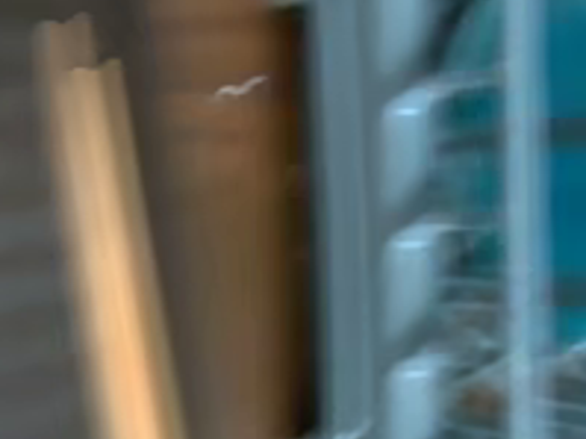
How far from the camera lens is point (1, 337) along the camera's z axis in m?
0.27

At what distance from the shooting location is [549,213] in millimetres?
287

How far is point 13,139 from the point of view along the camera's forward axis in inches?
10.58

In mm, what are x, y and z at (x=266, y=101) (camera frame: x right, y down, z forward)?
(-10, -39, 329)

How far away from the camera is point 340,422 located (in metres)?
0.30

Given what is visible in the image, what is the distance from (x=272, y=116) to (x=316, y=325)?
7.3 cm

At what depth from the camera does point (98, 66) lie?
0.29 meters

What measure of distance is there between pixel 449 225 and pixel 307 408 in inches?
3.74

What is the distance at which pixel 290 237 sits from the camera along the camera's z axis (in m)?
0.34

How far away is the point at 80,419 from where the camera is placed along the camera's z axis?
0.920ft

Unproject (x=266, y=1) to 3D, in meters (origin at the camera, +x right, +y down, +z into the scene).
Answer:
(-0.009, -0.072, 0.329)

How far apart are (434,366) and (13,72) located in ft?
0.49

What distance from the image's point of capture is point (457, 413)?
11.06 inches

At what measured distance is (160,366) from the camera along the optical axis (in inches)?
11.71

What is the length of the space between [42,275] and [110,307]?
0.077 ft

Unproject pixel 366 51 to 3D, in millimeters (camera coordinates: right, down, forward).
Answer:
(21, -49, 290)

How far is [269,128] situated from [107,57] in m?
0.07
